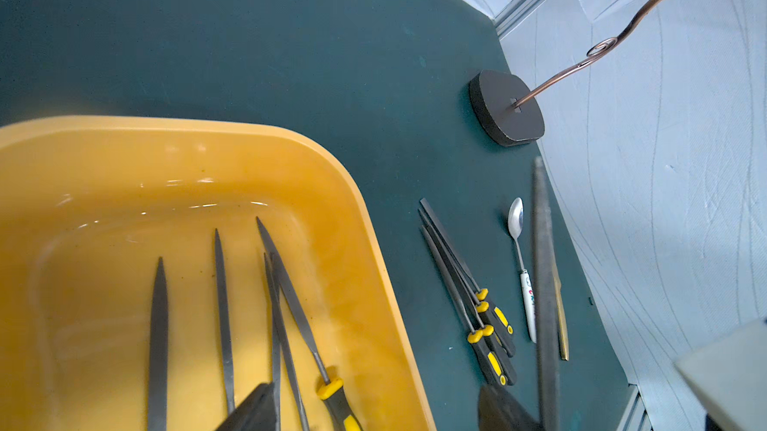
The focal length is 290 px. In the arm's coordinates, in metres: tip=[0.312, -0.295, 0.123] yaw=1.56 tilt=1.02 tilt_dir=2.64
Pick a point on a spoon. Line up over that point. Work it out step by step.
Spoon: at (517, 210)
Spot straight below the gripper: (273, 385)
Offset right in the picture ≈ 0.297 m
Offset up in the picture ≈ 0.191 m
Picture right, in the arm's axes = (cos(yaw), sin(yaw)) = (cos(1.56), sin(1.56)) = (0.011, 1.000)
Picture up, in the arm's axes = (-sin(yaw), cos(yaw)) = (-1.000, 0.011)
Move = offset right × picture right + offset up × picture up = 0.297 × (0.011, 1.000) + 0.191 × (-1.000, 0.011) = (-0.188, 0.299) m
Goal = tip + move = (0.312, -0.295) + (-0.188, 0.299) = (0.124, 0.004) m
Length of the move = √((-0.188)² + 0.299²) = 0.353 m
Lined up to begin with (within 0.02 m)? 0.353 ≥ 0.02, so no
